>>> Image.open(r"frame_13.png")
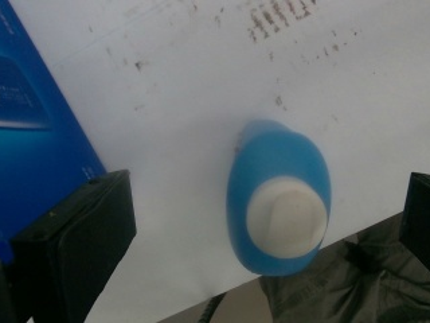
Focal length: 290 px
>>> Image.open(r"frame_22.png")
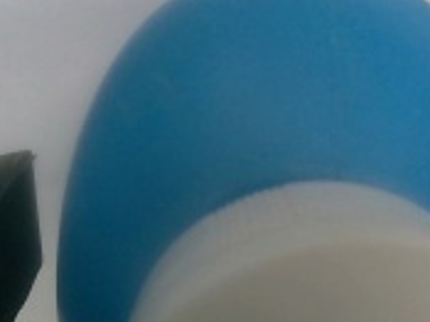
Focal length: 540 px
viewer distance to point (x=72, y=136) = 21.8 centimetres
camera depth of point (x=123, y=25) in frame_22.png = 20.8 centimetres
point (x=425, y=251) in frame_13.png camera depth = 8.1 centimetres
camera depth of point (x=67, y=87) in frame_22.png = 21.3 centimetres
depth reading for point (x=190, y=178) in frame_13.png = 31.1 centimetres
